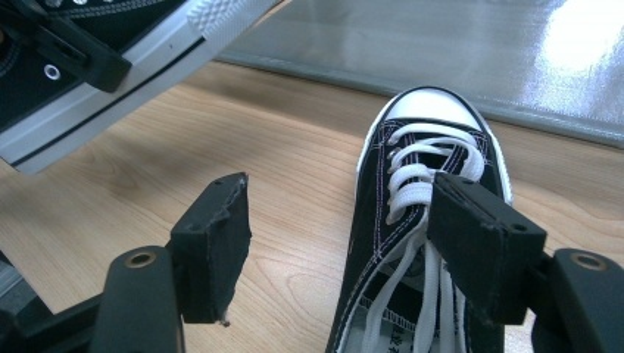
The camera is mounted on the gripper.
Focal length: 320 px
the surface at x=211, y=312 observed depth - 7.1 cm.
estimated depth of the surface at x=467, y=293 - 8.0 cm.
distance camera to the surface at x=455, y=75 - 30.3 cm.
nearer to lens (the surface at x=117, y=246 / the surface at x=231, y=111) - The surface at x=117, y=246.
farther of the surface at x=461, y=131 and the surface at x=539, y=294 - The surface at x=461, y=131.
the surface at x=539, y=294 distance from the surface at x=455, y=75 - 28.2 cm.
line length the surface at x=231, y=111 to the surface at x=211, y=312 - 28.9 cm.
